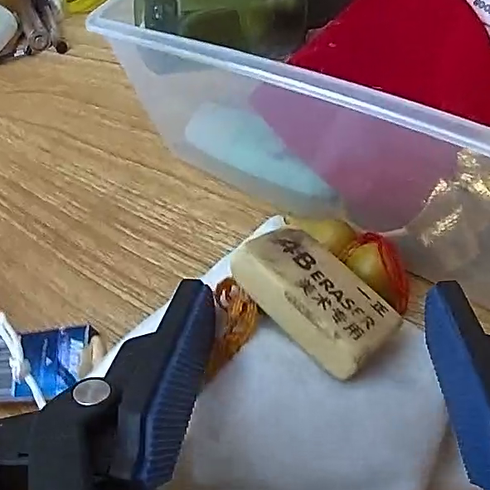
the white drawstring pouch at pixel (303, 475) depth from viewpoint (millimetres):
94
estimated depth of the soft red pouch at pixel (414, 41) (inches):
6.1
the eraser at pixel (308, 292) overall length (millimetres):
39
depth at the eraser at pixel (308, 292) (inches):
4.5
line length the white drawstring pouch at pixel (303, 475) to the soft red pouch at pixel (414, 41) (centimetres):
12.4
